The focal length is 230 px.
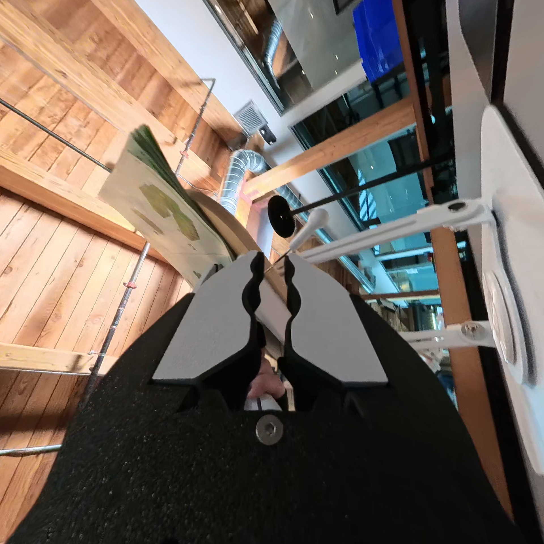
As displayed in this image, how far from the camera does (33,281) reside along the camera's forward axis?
6.215 ft

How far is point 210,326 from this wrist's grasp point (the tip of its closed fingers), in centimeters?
7.4

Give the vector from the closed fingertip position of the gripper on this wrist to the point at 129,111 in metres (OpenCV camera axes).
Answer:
(-1.506, -1.685, 2.266)

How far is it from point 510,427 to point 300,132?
4382 millimetres

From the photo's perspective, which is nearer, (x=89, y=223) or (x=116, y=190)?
(x=116, y=190)

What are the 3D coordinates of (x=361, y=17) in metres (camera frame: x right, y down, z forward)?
(0.467, -1.326, 1.188)

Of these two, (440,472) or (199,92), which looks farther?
(199,92)

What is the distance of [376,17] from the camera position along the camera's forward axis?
1008 mm

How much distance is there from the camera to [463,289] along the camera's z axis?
0.328 metres

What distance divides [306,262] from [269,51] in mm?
4973

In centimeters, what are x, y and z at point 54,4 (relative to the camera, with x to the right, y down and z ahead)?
(-219.0, -269.6, 230.2)

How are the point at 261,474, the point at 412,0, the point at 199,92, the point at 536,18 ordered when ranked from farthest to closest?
the point at 199,92 > the point at 412,0 > the point at 536,18 > the point at 261,474

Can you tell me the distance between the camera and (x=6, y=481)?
163.4 centimetres

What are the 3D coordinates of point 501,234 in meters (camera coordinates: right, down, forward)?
(0.141, -0.023, 0.140)

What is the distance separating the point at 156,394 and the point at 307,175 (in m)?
4.862

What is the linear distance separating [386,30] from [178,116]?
3.112 m

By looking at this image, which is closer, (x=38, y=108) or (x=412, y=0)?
(x=412, y=0)

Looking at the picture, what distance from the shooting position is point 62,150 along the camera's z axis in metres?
2.181

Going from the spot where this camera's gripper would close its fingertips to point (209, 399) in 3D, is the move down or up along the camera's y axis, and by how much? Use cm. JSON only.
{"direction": "down", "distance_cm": 4.2}

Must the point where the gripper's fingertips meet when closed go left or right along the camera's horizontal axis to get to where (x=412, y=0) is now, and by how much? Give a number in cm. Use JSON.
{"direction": "right", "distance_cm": 58.0}

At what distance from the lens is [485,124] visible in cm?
13.2

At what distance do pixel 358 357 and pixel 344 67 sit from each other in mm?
3972

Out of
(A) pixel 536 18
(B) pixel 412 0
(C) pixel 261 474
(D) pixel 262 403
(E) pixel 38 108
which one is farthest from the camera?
(E) pixel 38 108

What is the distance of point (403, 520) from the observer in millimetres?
38

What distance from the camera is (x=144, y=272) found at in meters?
2.585

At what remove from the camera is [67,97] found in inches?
89.21

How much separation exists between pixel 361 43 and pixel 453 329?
64.63 inches
